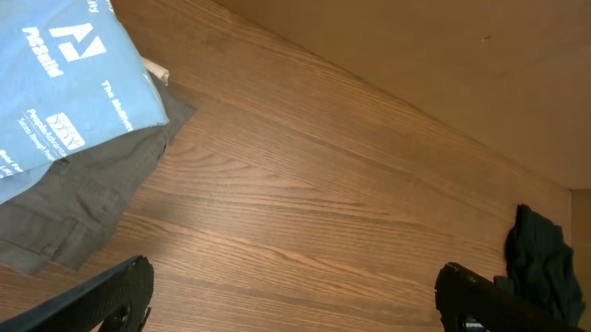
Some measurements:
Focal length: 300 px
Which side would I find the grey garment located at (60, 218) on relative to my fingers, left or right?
left

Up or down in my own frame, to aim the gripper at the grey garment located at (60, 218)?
down

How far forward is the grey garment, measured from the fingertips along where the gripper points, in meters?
~0.200 m

